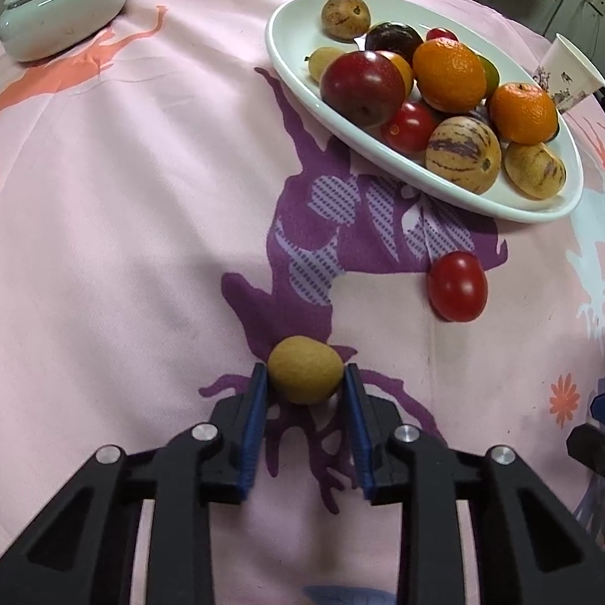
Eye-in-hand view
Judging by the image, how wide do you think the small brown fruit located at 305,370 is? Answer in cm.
about 2.7 cm
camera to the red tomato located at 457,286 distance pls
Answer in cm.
about 12.9 cm
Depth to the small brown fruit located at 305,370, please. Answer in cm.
about 11.2 cm
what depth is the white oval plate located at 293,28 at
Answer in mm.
about 176 mm
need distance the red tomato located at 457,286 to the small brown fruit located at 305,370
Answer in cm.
about 7.4 cm
